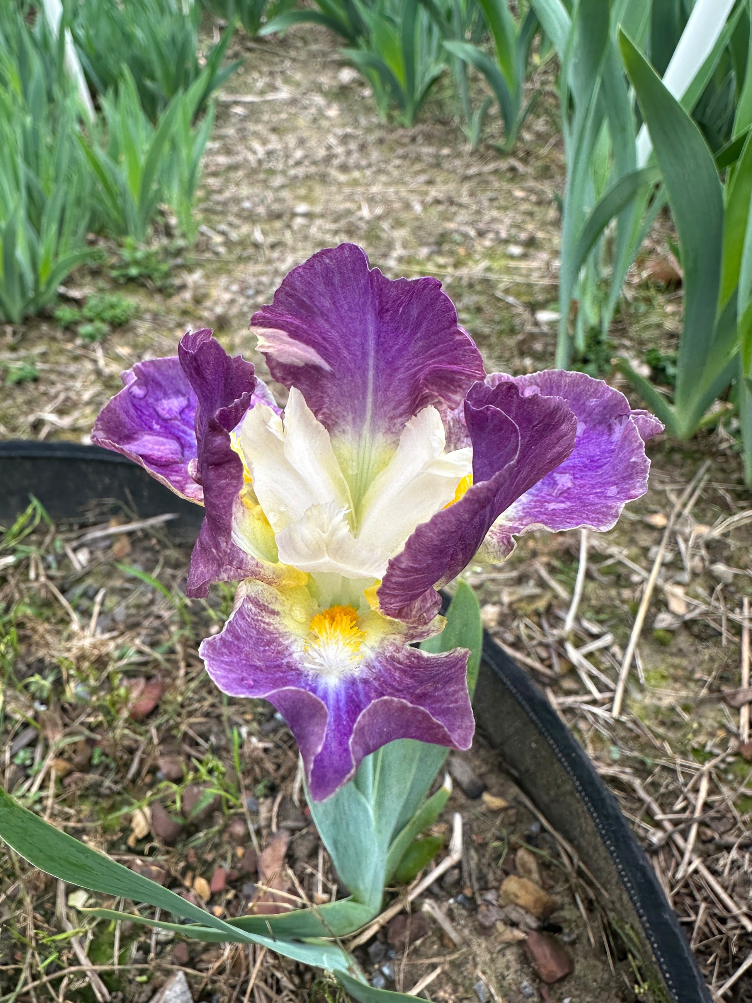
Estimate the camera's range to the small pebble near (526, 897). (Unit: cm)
23 centimeters

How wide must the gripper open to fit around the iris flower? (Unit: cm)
9 centimeters

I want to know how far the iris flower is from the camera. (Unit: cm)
18 centimeters

